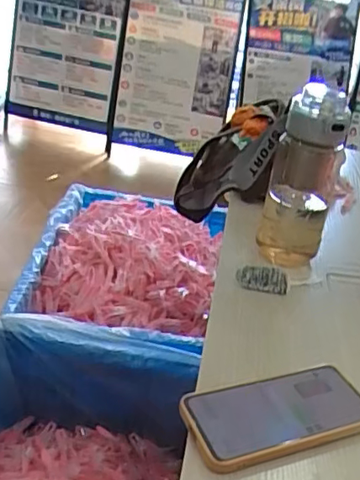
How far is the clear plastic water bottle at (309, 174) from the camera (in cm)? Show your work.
Endpoints: (328, 85), (282, 266)
True size ≈ 23.1 cm
Size in pixels = √((328 − 282)² + (266 − 85)²) = 187 px
Focal length ≈ 560 px
Distance from the camera = focal length × true size ÷ size in pixels = 560 × 23.1 ÷ 187 = 69.2 cm
